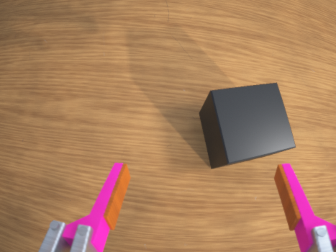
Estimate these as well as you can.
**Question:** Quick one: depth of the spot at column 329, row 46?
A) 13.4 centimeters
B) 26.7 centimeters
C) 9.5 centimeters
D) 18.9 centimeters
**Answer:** B) 26.7 centimeters

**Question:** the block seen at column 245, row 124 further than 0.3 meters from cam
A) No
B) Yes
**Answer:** A) No

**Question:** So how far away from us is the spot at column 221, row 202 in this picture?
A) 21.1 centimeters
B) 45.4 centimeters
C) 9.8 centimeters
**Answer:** A) 21.1 centimeters

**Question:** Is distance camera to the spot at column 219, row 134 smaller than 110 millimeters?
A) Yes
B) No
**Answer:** B) No

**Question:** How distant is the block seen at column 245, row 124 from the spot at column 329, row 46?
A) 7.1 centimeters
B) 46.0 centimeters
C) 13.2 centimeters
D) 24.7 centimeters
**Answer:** D) 24.7 centimeters

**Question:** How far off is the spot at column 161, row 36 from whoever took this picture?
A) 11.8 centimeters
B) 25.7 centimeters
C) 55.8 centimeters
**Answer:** B) 25.7 centimeters

